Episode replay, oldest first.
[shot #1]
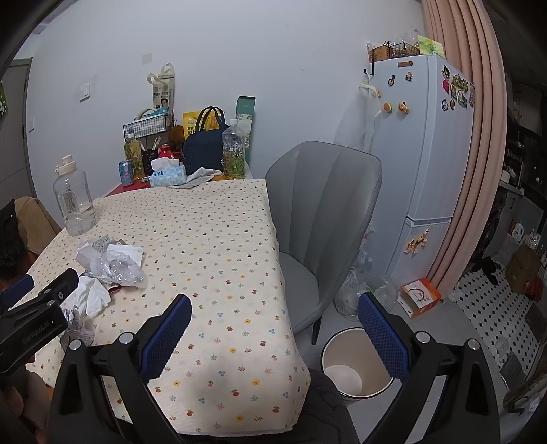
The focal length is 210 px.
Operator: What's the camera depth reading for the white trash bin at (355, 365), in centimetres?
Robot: roughly 64.2 centimeters
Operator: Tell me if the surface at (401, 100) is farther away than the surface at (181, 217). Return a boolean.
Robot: true
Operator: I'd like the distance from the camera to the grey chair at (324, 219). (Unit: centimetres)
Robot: roughly 71.1 centimeters
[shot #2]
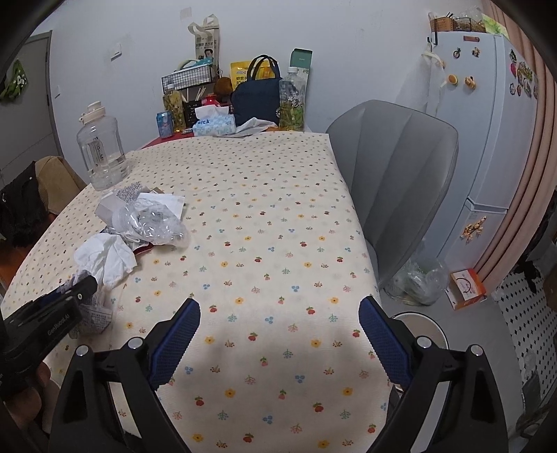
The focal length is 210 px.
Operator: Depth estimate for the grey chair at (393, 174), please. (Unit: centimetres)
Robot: roughly 56.3 centimeters
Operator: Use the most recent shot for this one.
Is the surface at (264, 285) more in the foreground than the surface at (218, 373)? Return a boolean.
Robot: false
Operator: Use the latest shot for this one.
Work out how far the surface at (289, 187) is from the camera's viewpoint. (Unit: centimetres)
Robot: roughly 35.3 centimeters
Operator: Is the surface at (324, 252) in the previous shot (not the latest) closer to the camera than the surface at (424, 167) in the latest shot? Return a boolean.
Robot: false
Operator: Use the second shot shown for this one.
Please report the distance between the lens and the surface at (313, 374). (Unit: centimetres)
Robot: roughly 14.1 centimeters
